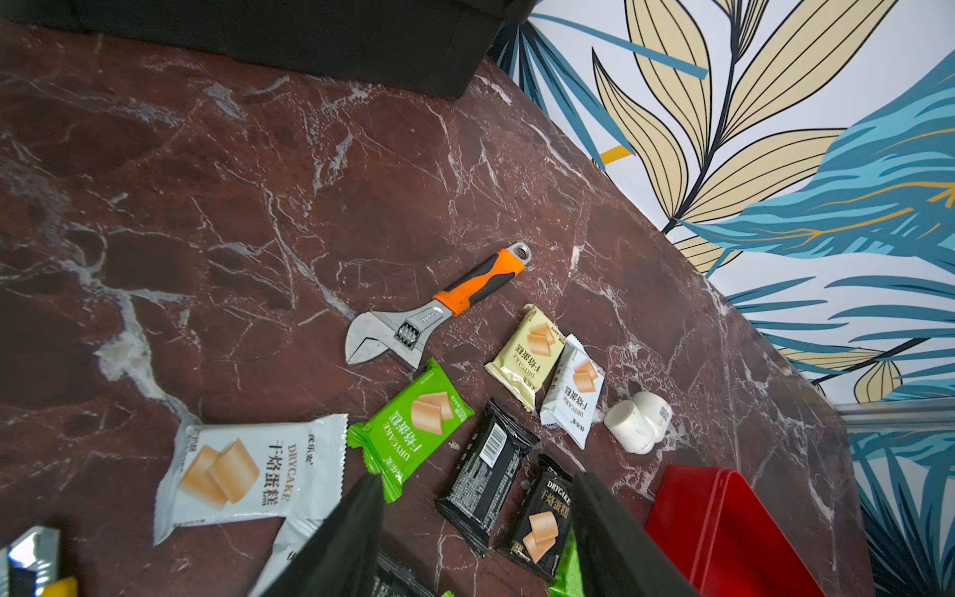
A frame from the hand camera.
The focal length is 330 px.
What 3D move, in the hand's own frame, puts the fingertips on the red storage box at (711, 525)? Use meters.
You'd move 0.197 m to the right, 0.199 m down and 0.106 m forward.

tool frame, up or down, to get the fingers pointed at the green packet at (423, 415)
In gripper coordinates, pointing straight at the green packet at (423, 415) requires the gripper to move down.

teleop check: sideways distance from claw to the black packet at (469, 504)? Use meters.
0.005 m to the left or so.

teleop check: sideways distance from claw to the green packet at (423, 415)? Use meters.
0.038 m to the left or so.

